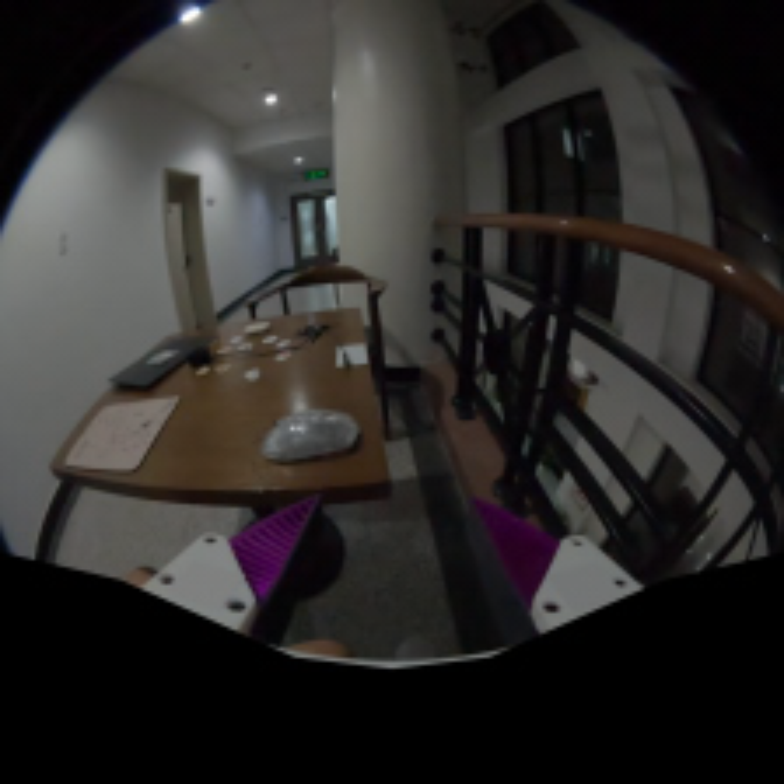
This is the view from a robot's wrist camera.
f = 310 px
### Tell me which of the corridor and the wooden handrail is more distant from the lens.
[A] the corridor
[B] the wooden handrail
[A] the corridor

### Guess how far the long wooden table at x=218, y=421 is from the lens.
[A] 20 cm
[B] 9 cm
[C] 43 cm
[C] 43 cm

### From end to end, how long is the grey computer mouse?
[A] 12 cm
[B] 6 cm
[C] 25 cm
[A] 12 cm

